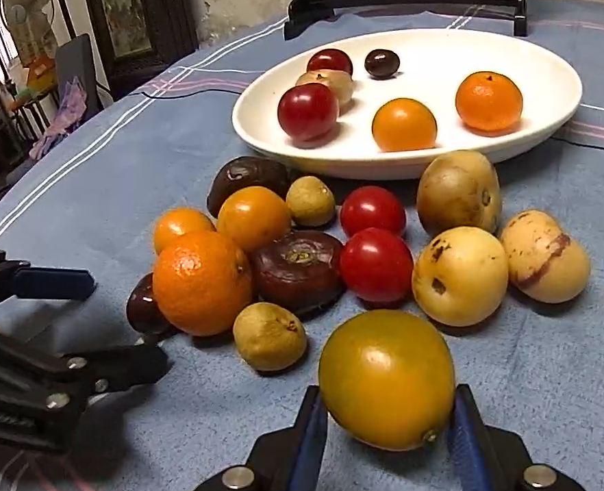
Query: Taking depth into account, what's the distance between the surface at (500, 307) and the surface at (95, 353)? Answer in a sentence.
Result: I get 16.4 centimetres.
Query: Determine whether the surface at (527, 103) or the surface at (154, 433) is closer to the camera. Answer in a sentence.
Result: That's the surface at (154, 433).
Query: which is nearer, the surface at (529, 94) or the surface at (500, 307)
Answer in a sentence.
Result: The surface at (500, 307) sits closer.
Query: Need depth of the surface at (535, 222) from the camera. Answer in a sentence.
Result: Its depth is about 14.5 centimetres.
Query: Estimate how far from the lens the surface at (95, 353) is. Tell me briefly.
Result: Somewhere near 14.9 centimetres.
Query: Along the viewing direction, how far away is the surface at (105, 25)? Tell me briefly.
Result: About 162.8 centimetres from the camera.
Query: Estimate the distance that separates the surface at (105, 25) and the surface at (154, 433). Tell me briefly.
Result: Close to 205.0 centimetres.
